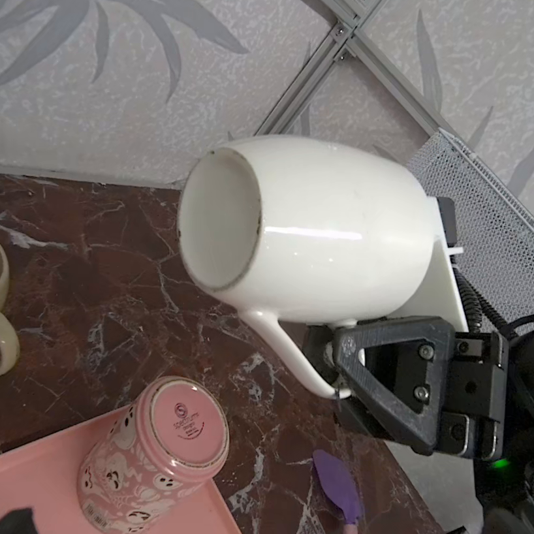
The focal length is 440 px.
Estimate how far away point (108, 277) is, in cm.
55.9
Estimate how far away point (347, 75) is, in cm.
77.6
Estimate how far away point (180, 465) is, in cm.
32.4
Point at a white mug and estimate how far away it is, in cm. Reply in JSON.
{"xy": [307, 230], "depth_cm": 17.0}
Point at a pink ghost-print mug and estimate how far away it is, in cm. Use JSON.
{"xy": [159, 455], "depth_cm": 32.1}
